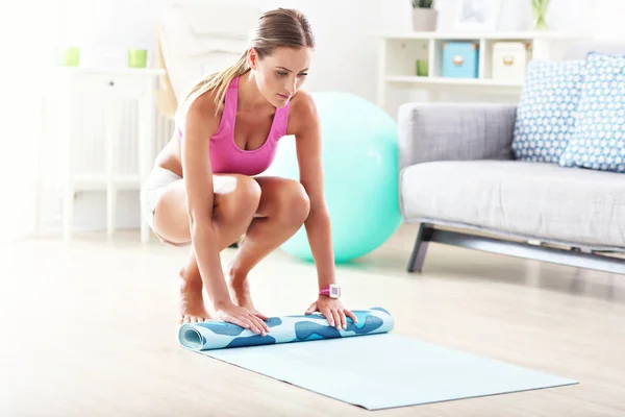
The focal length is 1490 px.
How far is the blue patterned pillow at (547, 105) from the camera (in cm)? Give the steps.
Endpoints: (557, 61), (534, 162)
Real size ≈ 36.0 cm
Size in the image = √((557 - 534)² + (162 - 61)²) = 104 px
Depth = focal length · real size / size in the image = 1490 · 36.0 / 104 = 515.8 cm
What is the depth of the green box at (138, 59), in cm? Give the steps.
Endpoints: (127, 58), (147, 58)
Real size ≈ 7.9 cm
Size in the image = 147 - 127 = 20 px
Depth = focal length · real size / size in the image = 1490 · 7.9 / 20 = 588.5 cm
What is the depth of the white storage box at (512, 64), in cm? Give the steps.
Endpoints: (510, 41), (510, 82)
Real size ≈ 17.6 cm
Size in the image = 82 - 41 = 41 px
Depth = focal length · real size / size in the image = 1490 · 17.6 / 41 = 639.6 cm
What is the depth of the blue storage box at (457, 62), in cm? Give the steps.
Endpoints: (441, 59), (478, 58)
Real size ≈ 16.8 cm
Size in the image = √((478 - 441)² + (59 - 58)²) = 37 px
Depth = focal length · real size / size in the image = 1490 · 16.8 / 37 = 676.5 cm
